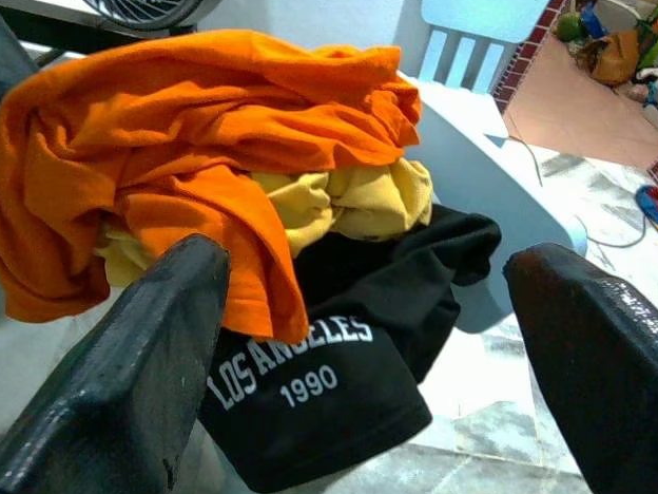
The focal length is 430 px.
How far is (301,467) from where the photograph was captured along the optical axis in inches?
11.54

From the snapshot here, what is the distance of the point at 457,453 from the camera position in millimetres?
896

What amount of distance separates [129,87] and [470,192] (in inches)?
13.50

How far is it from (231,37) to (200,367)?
0.26 meters

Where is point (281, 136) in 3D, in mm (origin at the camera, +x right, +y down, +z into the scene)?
(-31, -71, 275)

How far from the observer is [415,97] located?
0.40m

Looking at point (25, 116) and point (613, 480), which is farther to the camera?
point (25, 116)

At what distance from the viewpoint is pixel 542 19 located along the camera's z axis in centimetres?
128.7

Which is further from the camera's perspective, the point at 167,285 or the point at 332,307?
the point at 332,307

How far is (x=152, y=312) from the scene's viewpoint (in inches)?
2.61

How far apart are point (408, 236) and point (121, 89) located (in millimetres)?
240

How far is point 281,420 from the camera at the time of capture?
0.965 ft

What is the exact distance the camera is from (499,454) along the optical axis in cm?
91.5

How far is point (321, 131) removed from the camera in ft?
0.98

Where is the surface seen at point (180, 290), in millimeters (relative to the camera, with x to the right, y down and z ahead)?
(-25, 7, 73)

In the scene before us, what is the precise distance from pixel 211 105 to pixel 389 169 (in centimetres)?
14.5

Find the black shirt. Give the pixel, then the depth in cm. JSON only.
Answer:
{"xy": [332, 394], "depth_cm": 29.5}

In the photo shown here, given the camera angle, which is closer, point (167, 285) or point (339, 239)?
point (167, 285)
